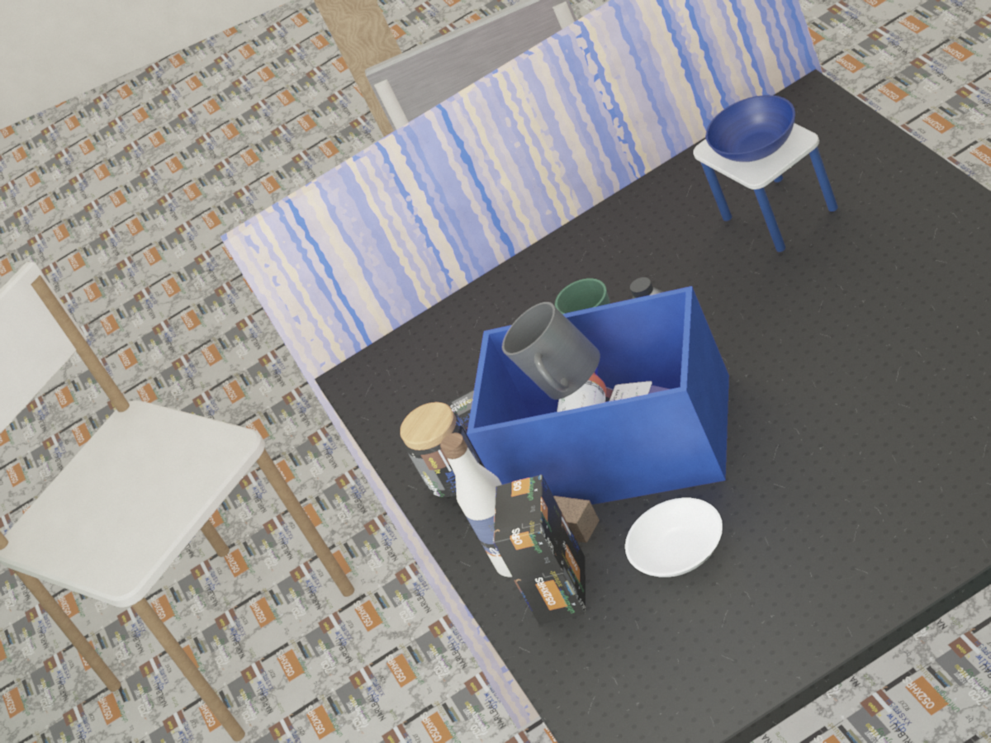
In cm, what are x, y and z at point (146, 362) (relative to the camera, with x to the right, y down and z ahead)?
(-87.5, -2.4, 500.0)

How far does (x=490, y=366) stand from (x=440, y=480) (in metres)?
0.176

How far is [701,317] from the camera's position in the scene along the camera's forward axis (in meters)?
2.674

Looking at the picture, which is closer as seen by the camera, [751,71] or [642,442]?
[642,442]

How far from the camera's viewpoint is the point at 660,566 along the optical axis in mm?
2545

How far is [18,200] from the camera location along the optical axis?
585.0 centimetres

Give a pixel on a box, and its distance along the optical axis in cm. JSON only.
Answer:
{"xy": [539, 550], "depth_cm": 246.2}

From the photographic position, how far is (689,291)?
8.704ft

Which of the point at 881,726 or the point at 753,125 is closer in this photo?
the point at 753,125

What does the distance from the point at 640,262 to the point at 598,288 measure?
180 mm

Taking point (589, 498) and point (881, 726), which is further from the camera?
point (881, 726)

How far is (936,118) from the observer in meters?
4.524

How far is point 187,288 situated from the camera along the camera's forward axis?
203.68 inches

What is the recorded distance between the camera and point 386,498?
3.293 m

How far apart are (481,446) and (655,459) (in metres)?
0.229

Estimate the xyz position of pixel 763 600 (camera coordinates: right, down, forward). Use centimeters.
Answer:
(32.9, 28.1, 244.7)

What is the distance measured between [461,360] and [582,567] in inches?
20.78

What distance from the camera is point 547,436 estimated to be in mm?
2598
